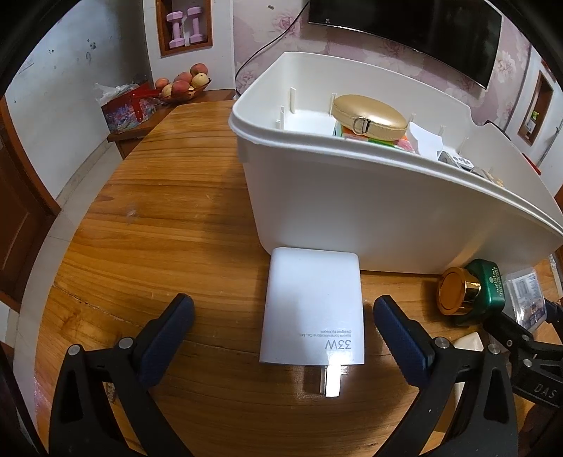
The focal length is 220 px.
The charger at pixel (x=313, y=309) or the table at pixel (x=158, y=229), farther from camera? The table is further.
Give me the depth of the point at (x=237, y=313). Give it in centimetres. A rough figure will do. Close to 11 centimetres.
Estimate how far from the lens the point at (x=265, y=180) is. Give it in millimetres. I'd say 71 millimetres.
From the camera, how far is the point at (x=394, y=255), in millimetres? Estimated at 102 millimetres.
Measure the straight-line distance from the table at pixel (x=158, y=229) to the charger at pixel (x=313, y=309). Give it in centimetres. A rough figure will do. It comes to 12 centimetres.
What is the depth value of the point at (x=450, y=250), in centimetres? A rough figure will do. 9 centimetres or so.
